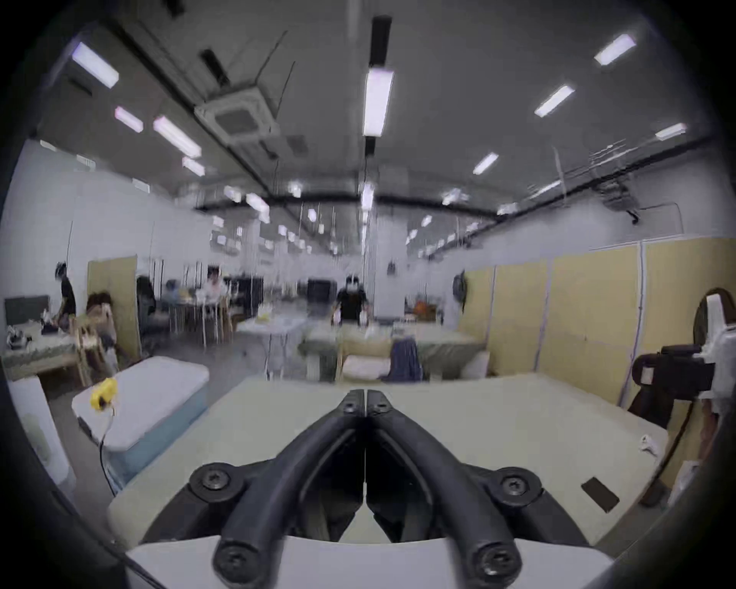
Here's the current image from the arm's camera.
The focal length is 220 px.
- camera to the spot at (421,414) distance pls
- From where the picture was taken, the spot at (421,414) is about 90 cm away.
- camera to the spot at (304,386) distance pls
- From where the picture was taken, the spot at (304,386) is about 114 cm away.
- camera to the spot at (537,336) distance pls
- From where the picture was taken, the spot at (537,336) is about 167 cm away.
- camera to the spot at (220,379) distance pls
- From where the picture was taken, the spot at (220,379) is about 199 cm away.
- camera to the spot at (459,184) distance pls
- From where the picture was taken, the spot at (459,184) is about 733 cm away.
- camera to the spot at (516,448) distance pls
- From where the picture was taken, the spot at (516,448) is about 56 cm away.
